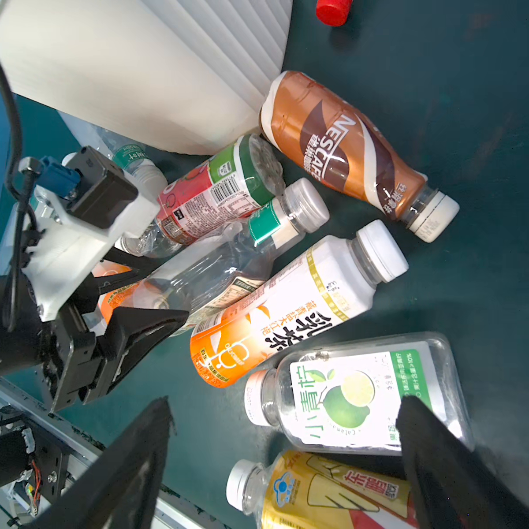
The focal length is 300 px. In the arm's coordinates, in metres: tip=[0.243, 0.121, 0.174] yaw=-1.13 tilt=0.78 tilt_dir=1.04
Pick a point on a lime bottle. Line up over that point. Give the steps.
Lime bottle: at (353, 393)
Going straight down, the gripper lands at: (363, 348)
Error right in the picture ~ -0.008 m
Error up in the picture ~ -0.028 m
Picture right, in the arm's axes = (cos(yaw), sin(yaw)) = (cos(-1.13), sin(-1.13)) = (0.427, -0.904)
Picture up, in the arm's axes = (-sin(yaw), cos(yaw)) = (0.904, 0.427)
Move = error right * picture right + error up * picture up = -0.008 * (0.427, -0.904) + (-0.028) * (0.904, 0.427) = (-0.029, -0.005) m
Target = tip + move = (0.243, 0.121) + (-0.029, -0.005) = (0.214, 0.116) m
Distance to move = sqrt((-0.029)**2 + (-0.005)**2) = 0.029 m
Lined up to begin with (within 0.02 m)? 0.029 >= 0.02, so no
